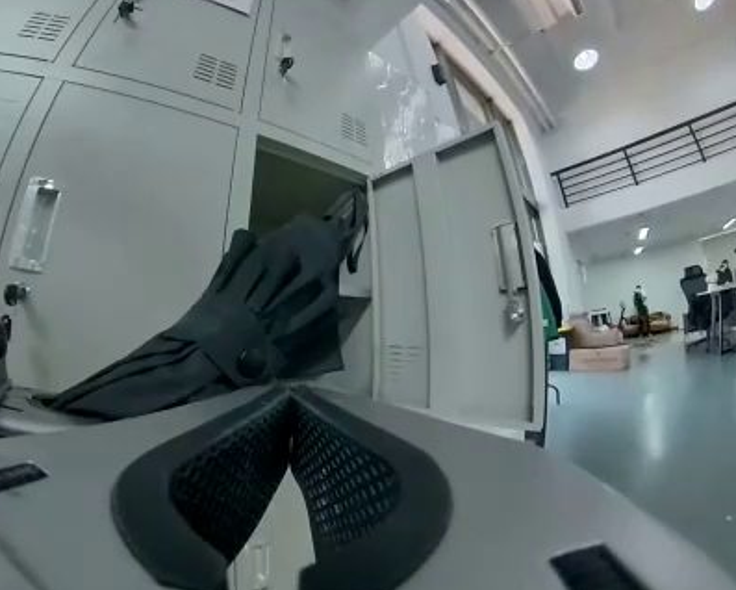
Estimate, in the real 3D scene, the distance from pixel x=167, y=227 to pixel x=104, y=80.
A) 23 cm
B) 44 cm
C) 13 cm
D) 7 cm
A

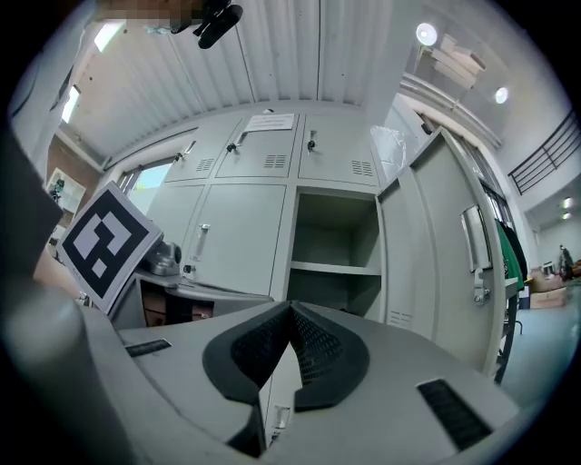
Estimate, in the real 3D scene, the distance from pixel x=196, y=241 to pixel x=248, y=277.
A) 19 cm
B) 11 cm
A

